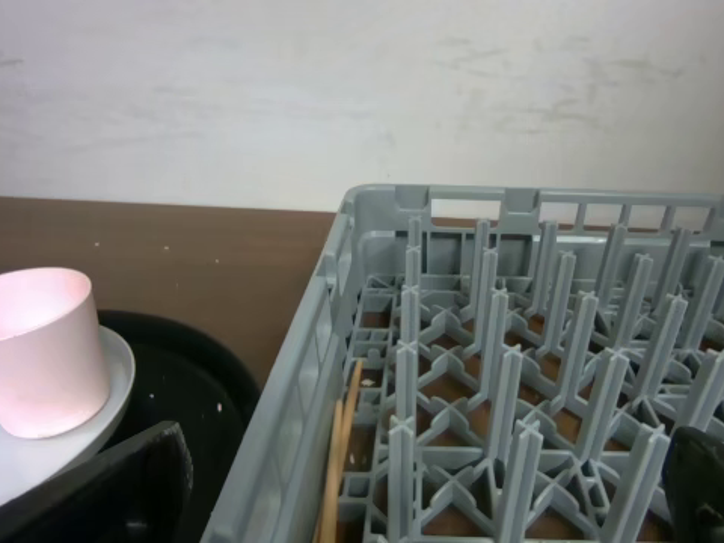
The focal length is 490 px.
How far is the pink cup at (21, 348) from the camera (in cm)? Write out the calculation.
Actual size: about 10.1 cm
Opposite edges: (7, 273), (38, 437)
Size in pixels = sqrt((38 - 7)^2 + (437 - 273)^2) = 167 px
Distance = focal length * actual size / size in pixels = 490 * 10.1 / 167 = 29.6 cm
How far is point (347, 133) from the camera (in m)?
0.585
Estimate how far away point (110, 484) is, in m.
0.072
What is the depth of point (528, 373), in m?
0.358
